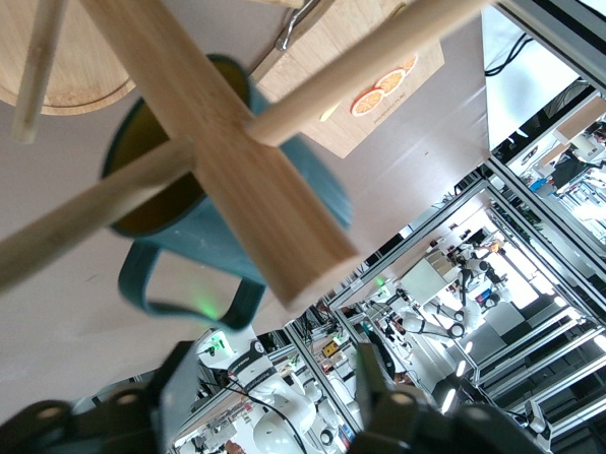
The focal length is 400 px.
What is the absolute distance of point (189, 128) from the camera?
10.8 cm

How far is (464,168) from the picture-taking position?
148.5 cm

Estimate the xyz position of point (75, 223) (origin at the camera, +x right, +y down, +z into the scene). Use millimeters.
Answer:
(-52, -1, 88)

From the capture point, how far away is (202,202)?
120 millimetres

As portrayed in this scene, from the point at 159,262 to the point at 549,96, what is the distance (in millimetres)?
1444

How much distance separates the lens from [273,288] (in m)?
0.096

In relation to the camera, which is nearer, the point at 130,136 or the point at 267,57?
the point at 130,136

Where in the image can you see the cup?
(312, 180)

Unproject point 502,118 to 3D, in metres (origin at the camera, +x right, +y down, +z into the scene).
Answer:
(0.639, -0.348, 1.258)

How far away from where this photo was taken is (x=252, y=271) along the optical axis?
170 millimetres

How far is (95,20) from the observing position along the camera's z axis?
13.0 cm

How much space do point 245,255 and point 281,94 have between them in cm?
36.5

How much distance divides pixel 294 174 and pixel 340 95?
0.074 ft

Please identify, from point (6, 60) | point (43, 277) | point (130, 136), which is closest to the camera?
point (130, 136)

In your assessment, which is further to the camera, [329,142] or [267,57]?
[329,142]

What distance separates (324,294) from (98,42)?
0.309 metres

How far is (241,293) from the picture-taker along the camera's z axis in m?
0.218

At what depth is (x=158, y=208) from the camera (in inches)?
4.93
